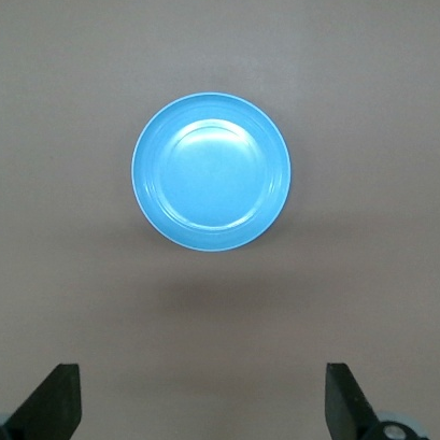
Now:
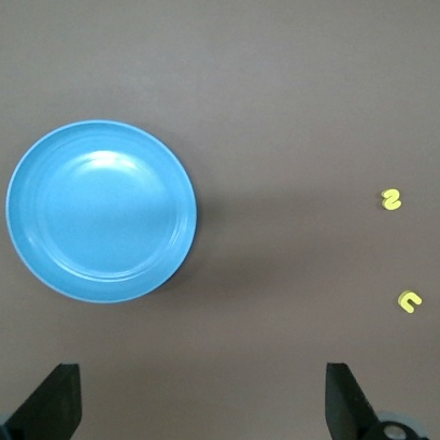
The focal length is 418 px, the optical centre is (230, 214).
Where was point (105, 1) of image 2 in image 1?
out of view
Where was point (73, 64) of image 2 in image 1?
[195, 44]
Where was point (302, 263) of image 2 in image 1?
[377, 232]
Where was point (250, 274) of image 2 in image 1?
[329, 239]
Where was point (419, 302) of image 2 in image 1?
out of view
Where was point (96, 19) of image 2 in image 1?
[218, 8]
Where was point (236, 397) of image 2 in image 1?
[306, 350]
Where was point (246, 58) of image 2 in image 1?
[343, 47]
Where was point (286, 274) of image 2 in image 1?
[361, 242]
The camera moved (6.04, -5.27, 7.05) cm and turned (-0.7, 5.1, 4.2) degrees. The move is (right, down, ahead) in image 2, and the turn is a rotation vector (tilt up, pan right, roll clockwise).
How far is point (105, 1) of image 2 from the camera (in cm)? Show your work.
Match in image 1: out of view, so can't triangulate
Estimated depth ~ 42.5 cm
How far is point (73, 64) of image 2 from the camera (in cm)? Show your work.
Match in image 1: (195, 44)
Lens distortion: small
Corrected for the turn = (195, 44) rotated by (0.7, -5.1, -4.2) degrees = (144, 40)
Disparity in x = 144 - 73 = 71 px
Pixels from centre = 144 - 230 = -86 px
Depth = (focal length * move right - pixels from centre * move ahead) / disparity = (418 * 6.04 - (-86) * 7.05) / 71 = (2524.72 - (-606.3)) / 71 = 3131.02 / 71 = 44.1 cm
